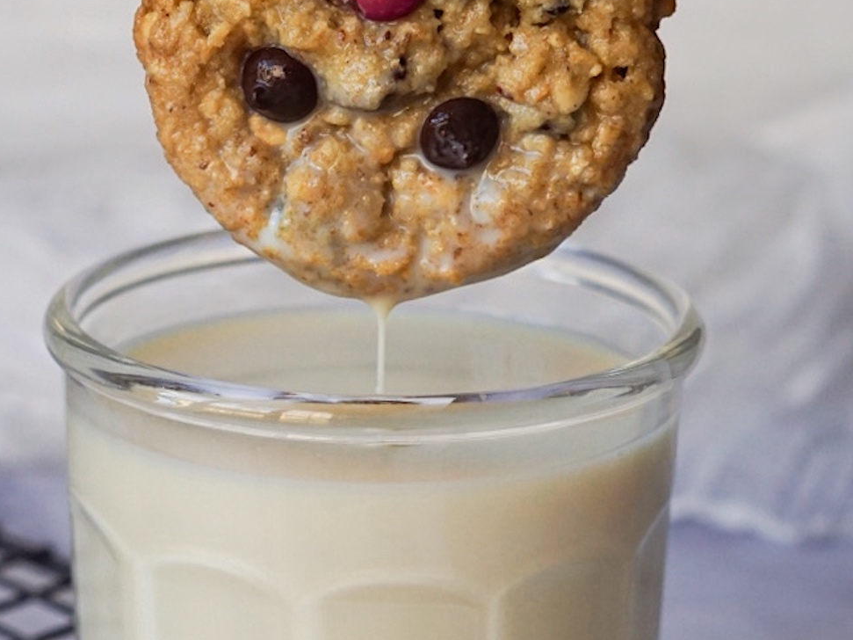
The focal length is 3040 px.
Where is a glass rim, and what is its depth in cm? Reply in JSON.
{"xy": [263, 397], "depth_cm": 37.8}
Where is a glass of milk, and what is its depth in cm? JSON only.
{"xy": [370, 613], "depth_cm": 38.8}
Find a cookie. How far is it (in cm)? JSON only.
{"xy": [401, 32], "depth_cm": 37.6}
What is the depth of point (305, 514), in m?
0.384
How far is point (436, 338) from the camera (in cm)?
43.9
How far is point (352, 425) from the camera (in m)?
0.377
